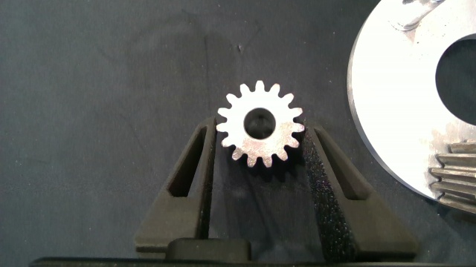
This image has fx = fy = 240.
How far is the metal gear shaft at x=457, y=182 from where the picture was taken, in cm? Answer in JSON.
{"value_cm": 11.3}
